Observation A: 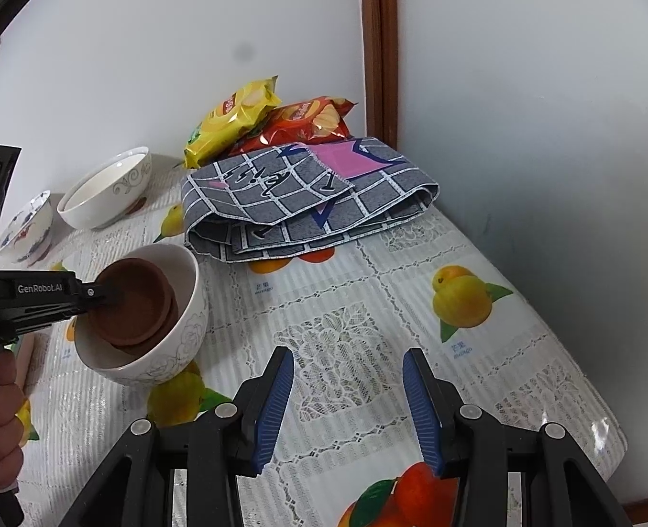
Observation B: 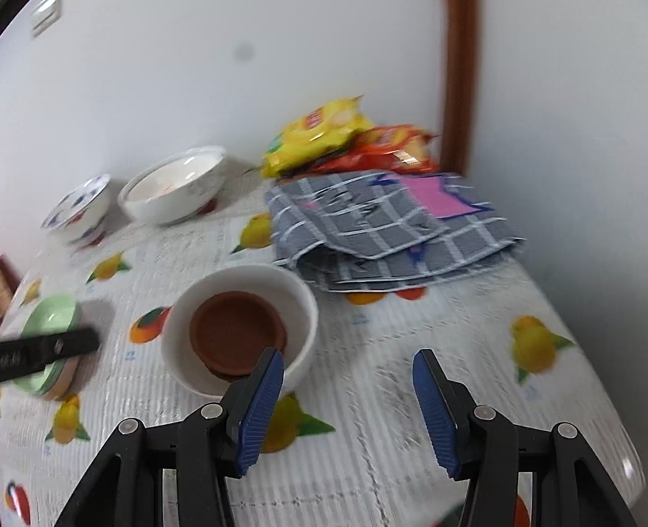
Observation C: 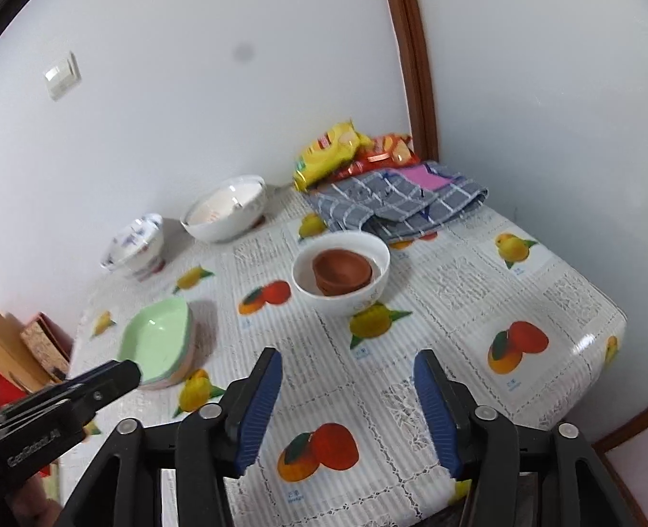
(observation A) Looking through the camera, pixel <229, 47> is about 41.6 cm away.
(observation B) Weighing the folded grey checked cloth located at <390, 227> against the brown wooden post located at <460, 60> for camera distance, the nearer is the folded grey checked cloth.
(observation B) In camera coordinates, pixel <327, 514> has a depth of 14.6 cm.
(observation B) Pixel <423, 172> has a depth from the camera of 38.8 cm.
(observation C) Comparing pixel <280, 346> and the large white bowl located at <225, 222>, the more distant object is the large white bowl located at <225, 222>.
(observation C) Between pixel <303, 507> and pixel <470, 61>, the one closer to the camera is pixel <303, 507>.
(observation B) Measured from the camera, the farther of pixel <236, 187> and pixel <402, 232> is pixel <236, 187>.
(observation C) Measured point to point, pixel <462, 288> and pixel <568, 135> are 34.4 cm apart.
